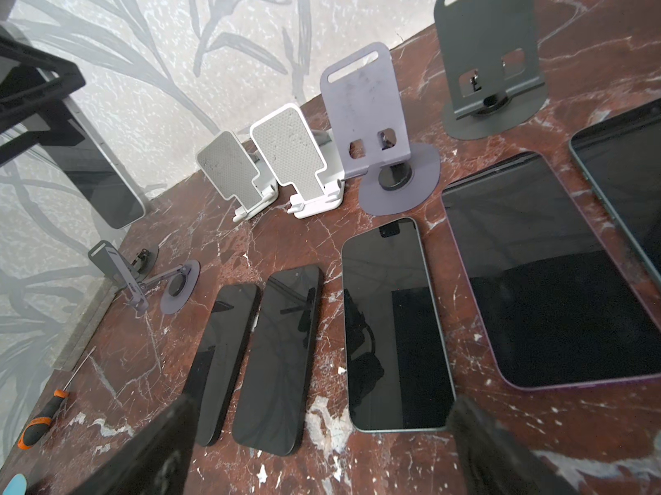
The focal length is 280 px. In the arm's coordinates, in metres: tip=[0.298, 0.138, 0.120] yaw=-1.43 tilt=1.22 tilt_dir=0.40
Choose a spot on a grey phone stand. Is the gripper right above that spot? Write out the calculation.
Grey phone stand: pixel (485, 31)
Going straight down, the gripper lands at: (421, 441)
Gap right in the image: about 0.122 m
Gap up in the image: about 0.219 m
Image right, in the arm's axes = (cos(yaw), sin(yaw)) = (cos(-1.43), sin(-1.43)) = (0.140, -0.990)
Image up, in the arm's axes = (-sin(yaw), cos(yaw)) = (0.990, 0.140)
Move = gap right * image right + gap up * image up = 0.122 * (0.140, -0.990) + 0.219 * (0.990, 0.140) = (0.234, -0.090) m
Target = tip + move = (0.298, 0.138) + (0.234, -0.090) = (0.532, 0.048) m
Length of the move = sqrt(0.234^2 + (-0.090)^2) = 0.251 m
Lined up (within 0.02 m)? 0.251 >= 0.02, so no
